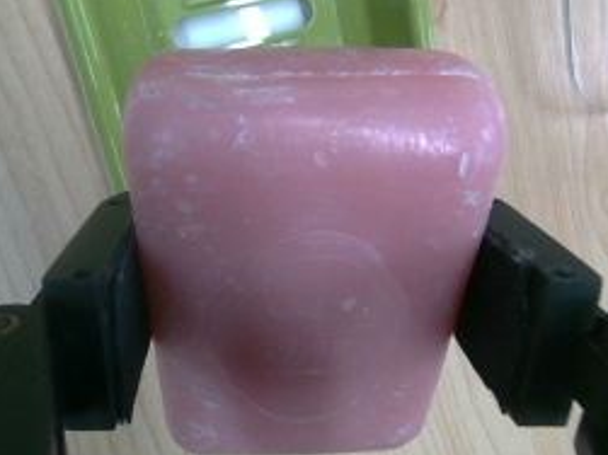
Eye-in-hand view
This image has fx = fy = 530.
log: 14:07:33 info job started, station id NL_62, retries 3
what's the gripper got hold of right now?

it's holding a pink bar of soap between its two black jaws.

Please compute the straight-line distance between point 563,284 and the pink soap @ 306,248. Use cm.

Approximately 3.3cm.

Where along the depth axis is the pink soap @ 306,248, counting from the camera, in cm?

Approximately 7.2cm.

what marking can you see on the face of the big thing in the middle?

there's a faint round outline on its lower half.

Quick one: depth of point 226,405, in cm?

Approximately 8.6cm.

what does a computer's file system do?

it organizes how files are stored and found on a drive.

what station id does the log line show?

station id NL_62

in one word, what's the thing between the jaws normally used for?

washing

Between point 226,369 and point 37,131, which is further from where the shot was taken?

Point 37,131.

